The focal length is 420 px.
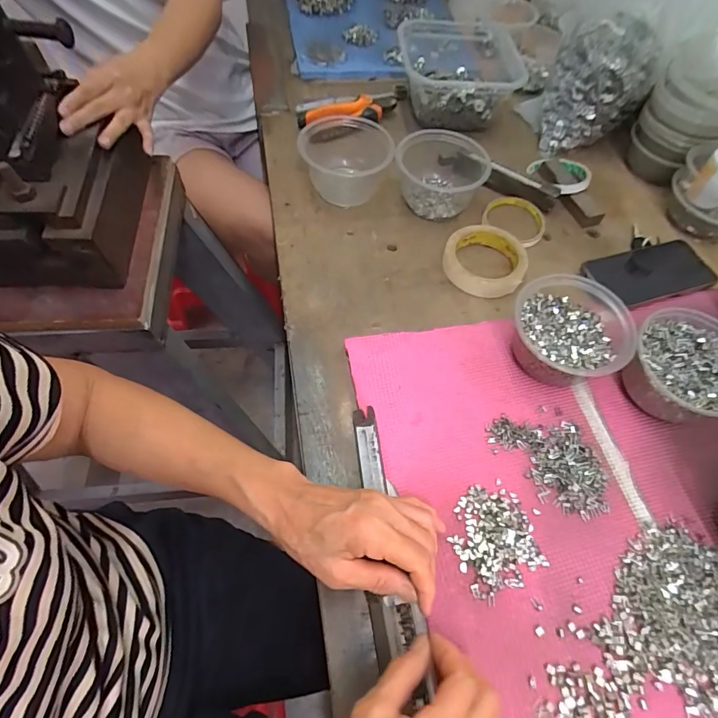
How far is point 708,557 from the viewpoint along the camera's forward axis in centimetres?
32.6

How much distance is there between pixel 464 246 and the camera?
531 mm

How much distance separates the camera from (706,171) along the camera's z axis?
1.663 ft

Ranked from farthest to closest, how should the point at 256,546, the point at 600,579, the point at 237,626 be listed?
the point at 256,546
the point at 237,626
the point at 600,579

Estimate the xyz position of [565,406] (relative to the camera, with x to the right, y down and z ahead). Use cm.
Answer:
(20.9, 4.9, 40.8)

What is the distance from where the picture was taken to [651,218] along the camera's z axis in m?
0.582

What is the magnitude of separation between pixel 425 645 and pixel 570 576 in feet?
0.469

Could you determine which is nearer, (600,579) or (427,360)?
(600,579)

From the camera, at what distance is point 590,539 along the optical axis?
34.2cm

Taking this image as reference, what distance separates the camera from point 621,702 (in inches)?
10.93

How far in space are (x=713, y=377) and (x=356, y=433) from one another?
13.85 inches

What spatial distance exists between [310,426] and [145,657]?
0.791 feet

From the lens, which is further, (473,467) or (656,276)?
(656,276)

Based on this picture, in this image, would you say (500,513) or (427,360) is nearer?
(500,513)

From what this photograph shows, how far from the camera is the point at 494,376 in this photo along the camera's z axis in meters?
0.427

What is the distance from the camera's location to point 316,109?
62.2 centimetres

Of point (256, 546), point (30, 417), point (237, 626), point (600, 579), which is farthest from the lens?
point (256, 546)

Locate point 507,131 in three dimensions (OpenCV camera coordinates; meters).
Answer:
(0.234, -0.350, 0.671)

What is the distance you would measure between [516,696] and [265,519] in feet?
0.734

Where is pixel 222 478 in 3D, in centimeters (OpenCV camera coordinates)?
(-10.2, 9.2, 32.0)

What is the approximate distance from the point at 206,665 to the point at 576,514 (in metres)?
0.427

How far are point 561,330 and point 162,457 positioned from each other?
1.280ft

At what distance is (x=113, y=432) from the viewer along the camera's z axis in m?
0.347
